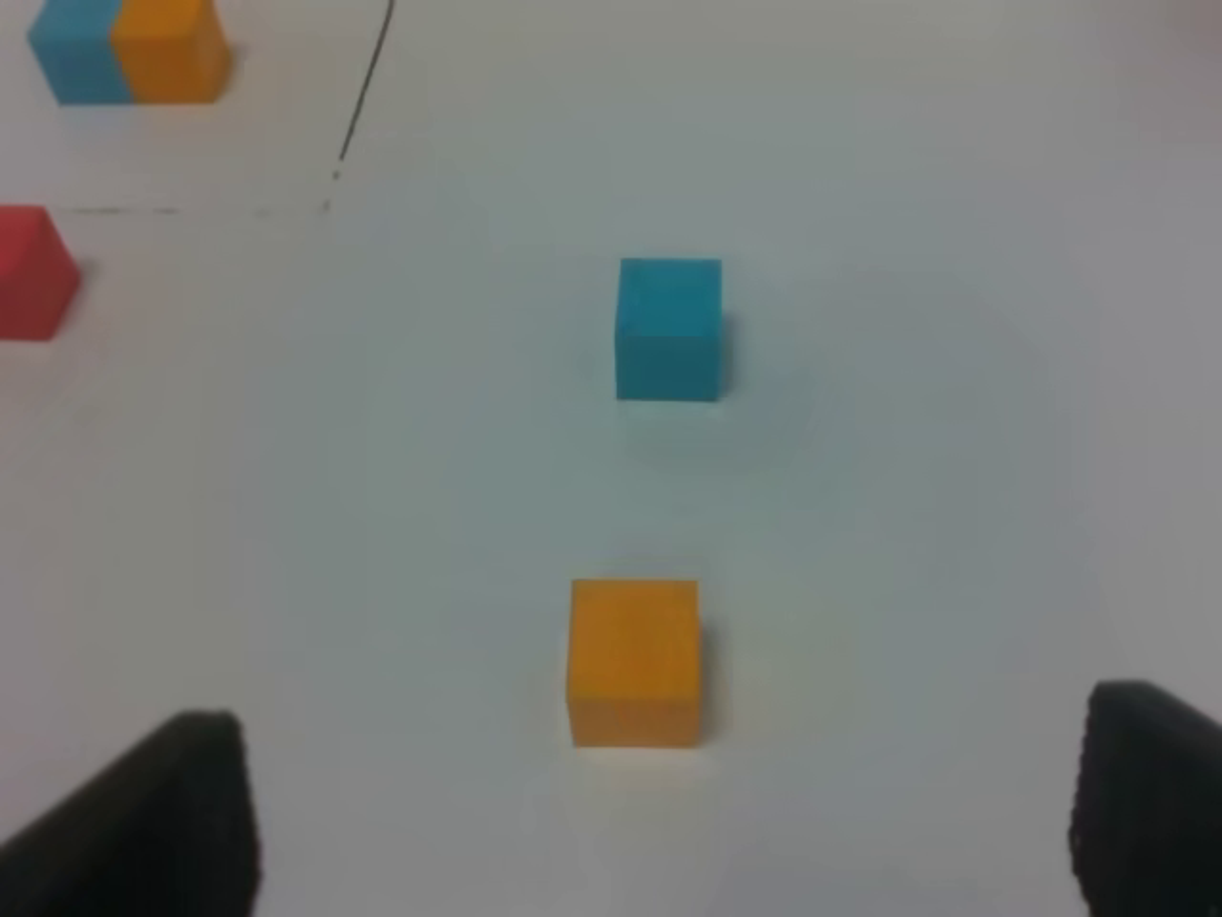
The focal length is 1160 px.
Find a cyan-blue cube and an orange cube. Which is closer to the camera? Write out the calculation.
Cyan-blue cube: pixel (669, 331), depth: about 38.7 cm
Orange cube: pixel (634, 660), depth: about 31.9 cm
Depths: 31.9 < 38.7
Closer: orange cube
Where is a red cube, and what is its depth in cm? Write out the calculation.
Location: (35, 274)
Edges: (40, 207), (40, 341)
Size in the image = 341 - 207 = 134 px
True size: about 4.7 cm
Distance = focal length * true size / size in the image = 1160 * 4.7 / 134 = 40.7 cm
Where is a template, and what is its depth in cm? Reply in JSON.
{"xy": [134, 46], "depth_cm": 48.2}
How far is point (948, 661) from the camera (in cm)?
35.4
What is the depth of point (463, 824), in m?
0.32
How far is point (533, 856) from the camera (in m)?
0.32
